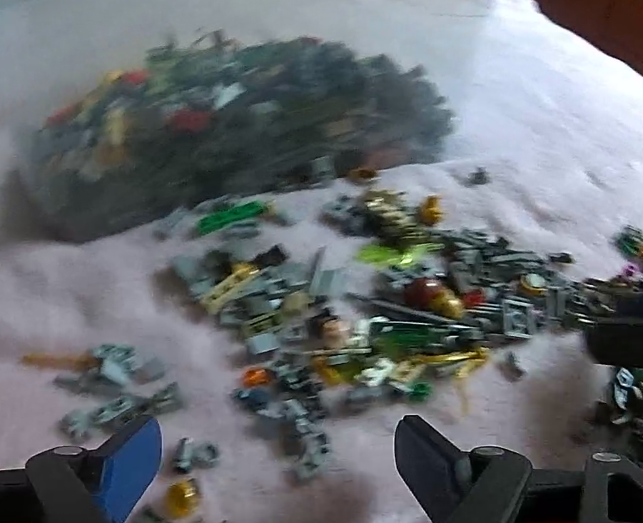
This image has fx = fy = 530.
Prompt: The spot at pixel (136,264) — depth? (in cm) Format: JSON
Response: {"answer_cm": 23.5}

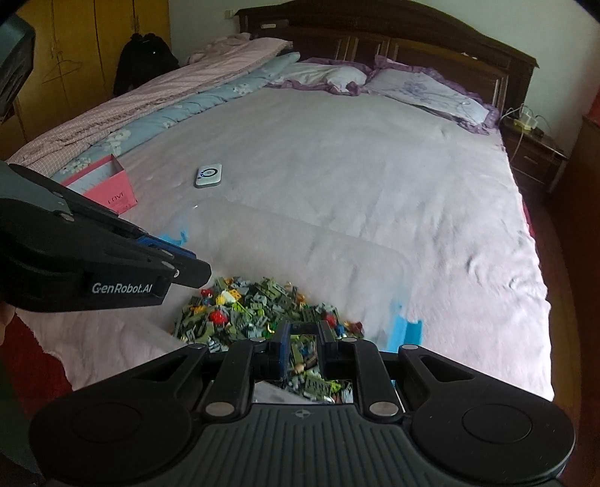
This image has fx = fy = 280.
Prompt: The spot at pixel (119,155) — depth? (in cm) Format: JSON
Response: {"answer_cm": 77.1}

